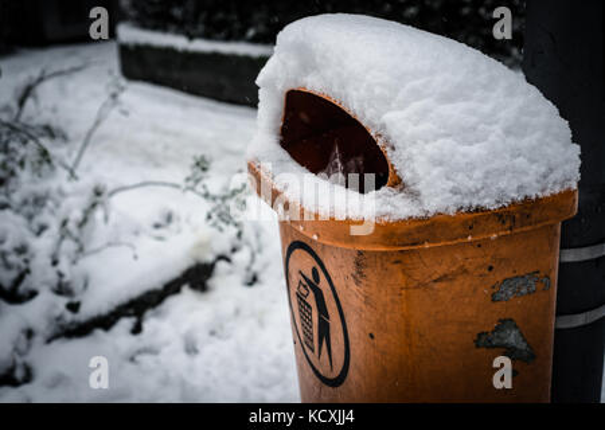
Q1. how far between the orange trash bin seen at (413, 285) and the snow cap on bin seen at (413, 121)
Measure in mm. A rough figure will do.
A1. 210 millimeters

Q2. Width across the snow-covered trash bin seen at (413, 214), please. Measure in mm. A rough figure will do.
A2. 407 millimeters

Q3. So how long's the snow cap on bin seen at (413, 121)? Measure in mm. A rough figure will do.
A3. 425 millimeters

